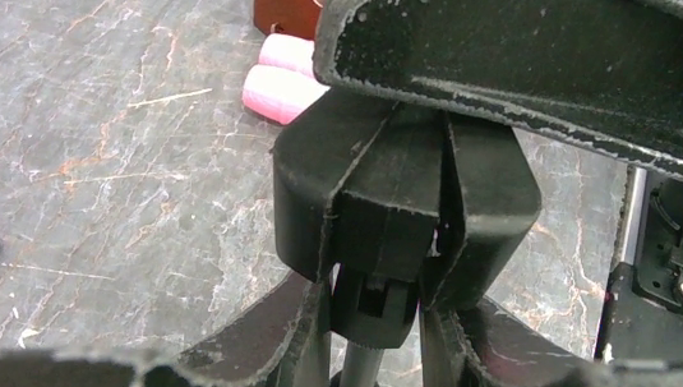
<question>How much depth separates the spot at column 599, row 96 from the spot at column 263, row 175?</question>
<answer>13.9 inches.</answer>
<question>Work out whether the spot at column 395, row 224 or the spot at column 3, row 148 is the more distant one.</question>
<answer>The spot at column 3, row 148.</answer>
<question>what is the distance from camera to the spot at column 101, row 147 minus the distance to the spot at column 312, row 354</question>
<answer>13.7 inches.</answer>
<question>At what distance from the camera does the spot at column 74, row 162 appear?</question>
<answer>16.8 inches.</answer>
